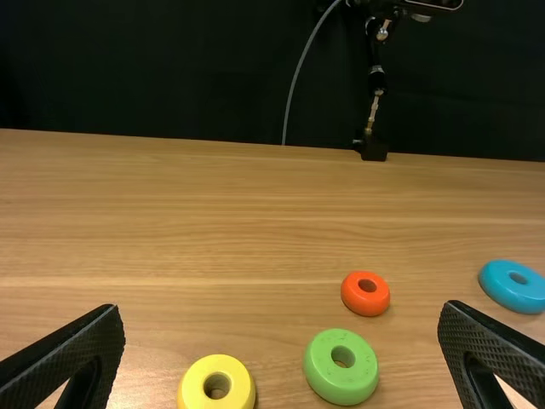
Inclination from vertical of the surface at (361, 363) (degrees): 88 degrees
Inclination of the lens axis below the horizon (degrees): 31 degrees
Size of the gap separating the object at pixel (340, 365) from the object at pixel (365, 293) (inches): 1.5 inches
